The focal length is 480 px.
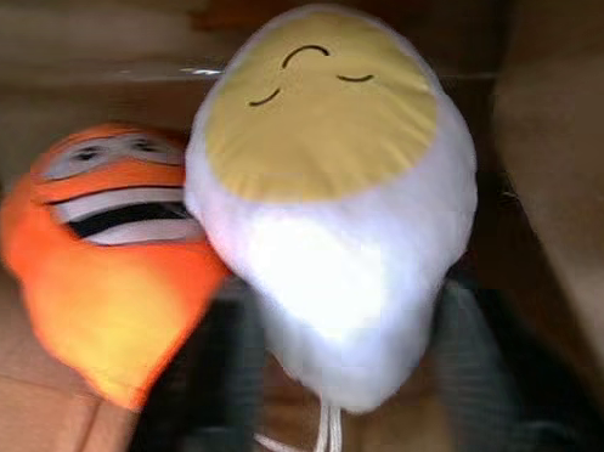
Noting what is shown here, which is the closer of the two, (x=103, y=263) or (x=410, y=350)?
(x=410, y=350)

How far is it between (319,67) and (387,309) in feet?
0.166

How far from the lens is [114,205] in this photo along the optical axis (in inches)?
5.46

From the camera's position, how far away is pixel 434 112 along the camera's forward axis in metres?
0.094

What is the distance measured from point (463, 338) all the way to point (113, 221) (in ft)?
0.328

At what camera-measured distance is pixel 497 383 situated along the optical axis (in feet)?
0.226

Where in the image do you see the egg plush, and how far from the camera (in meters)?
[333, 182], 0.083 meters

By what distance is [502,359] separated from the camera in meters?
0.071

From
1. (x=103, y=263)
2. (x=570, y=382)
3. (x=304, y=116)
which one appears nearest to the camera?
(x=570, y=382)

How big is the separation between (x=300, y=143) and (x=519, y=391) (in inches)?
2.13

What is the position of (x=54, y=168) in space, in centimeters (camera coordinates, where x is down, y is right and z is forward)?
(-1.9, -8.0, 15.3)

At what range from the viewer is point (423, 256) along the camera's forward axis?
0.271ft

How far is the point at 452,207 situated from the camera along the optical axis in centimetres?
8.7

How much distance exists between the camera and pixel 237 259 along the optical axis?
0.090 m

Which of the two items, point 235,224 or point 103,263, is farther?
point 103,263

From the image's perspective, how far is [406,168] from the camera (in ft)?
0.281

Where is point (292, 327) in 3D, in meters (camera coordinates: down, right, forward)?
(0.018, -0.002, 0.086)
